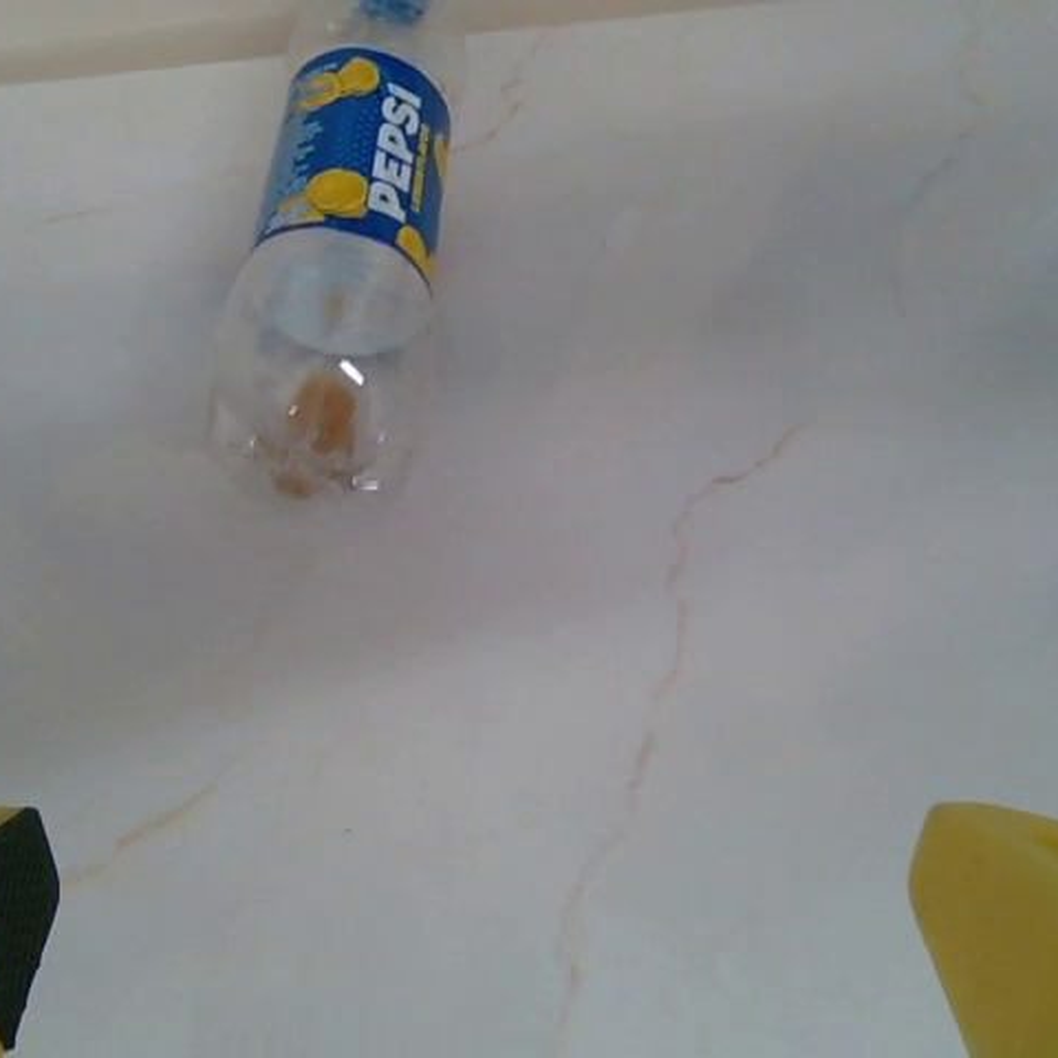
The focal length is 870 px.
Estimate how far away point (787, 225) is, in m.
0.346
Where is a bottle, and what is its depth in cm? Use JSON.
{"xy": [325, 325], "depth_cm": 22.9}
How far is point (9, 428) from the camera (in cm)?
26.8
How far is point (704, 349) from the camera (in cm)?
31.5
